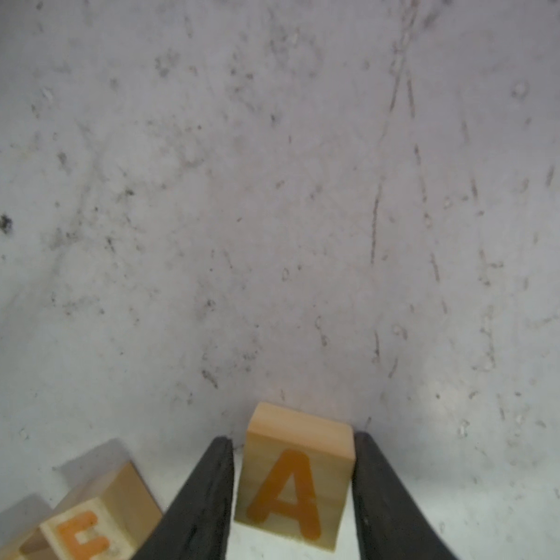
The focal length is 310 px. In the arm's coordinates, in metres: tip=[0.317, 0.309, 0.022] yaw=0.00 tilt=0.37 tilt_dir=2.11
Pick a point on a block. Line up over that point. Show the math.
Block: pixel (298, 448)
Where the gripper would land: (289, 452)
Offset right in the picture ≈ 0.004 m
Offset up in the picture ≈ 0.007 m
Picture right, in the arm's axes = (cos(yaw), sin(yaw)) = (cos(0.00), sin(0.00)) = (1.000, 0.000)
Picture up, in the arm's axes = (-sin(yaw), cos(yaw)) = (0.000, 1.000)
Move = offset right × picture right + offset up × picture up = 0.004 × (1.000, 0.000) + 0.007 × (0.000, 1.000) = (0.004, 0.007) m
New position = tip + move = (0.317, 0.309) + (0.004, 0.007) = (0.321, 0.316) m
Length of the move = √(0.004² + 0.007²) = 0.008 m
Lined up already (within 0.02 m)? 0.008 < 0.02, so yes
